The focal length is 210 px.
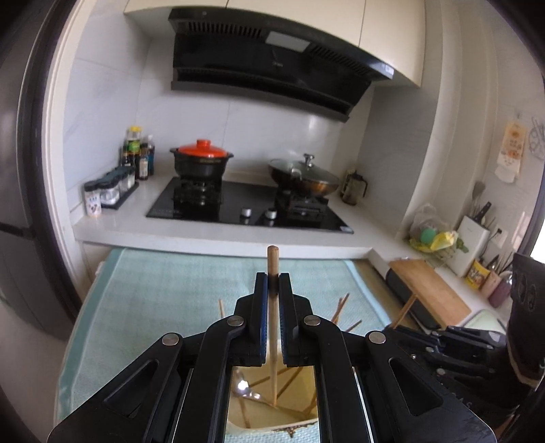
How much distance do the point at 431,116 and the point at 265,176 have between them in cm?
90.2

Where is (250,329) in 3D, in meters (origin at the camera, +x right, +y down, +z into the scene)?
(-0.008, 0.041, 0.076)

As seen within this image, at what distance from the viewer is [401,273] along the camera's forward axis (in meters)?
0.568

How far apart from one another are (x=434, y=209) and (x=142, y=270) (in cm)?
116.0

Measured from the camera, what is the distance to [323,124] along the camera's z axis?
40.90 inches

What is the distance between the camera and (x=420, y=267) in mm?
617

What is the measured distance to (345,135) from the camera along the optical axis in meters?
1.093

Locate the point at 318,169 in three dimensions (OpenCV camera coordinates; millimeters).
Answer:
(204, -241, 860)

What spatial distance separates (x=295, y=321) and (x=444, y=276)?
894 millimetres

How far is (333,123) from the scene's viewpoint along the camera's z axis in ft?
3.429

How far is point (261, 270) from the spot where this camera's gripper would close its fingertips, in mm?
459

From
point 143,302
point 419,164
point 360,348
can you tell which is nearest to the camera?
point 360,348

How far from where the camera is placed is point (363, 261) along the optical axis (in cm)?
73.6

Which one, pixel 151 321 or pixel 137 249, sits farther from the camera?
pixel 137 249

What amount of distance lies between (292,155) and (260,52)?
0.578 metres

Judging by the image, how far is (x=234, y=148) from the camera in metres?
1.014

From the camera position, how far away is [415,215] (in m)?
0.811

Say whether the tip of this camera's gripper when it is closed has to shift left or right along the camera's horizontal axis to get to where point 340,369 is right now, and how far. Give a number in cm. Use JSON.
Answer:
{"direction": "right", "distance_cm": 2.2}

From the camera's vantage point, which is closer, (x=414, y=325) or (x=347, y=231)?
(x=414, y=325)

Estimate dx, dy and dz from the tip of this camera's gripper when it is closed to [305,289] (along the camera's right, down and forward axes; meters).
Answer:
(0.095, 0.139, 0.424)

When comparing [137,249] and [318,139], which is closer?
[137,249]

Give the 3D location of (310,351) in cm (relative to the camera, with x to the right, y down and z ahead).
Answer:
(1.5, 4.6, 6.7)

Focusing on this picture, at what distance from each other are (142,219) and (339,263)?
65.7 cm

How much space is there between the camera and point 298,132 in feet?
3.410

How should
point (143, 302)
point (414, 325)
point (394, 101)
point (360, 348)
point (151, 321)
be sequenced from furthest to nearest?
point (394, 101) → point (414, 325) → point (143, 302) → point (151, 321) → point (360, 348)

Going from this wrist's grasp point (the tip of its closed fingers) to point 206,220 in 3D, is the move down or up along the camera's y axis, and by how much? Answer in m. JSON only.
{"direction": "up", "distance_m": 0.050}

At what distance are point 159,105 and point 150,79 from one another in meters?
0.162
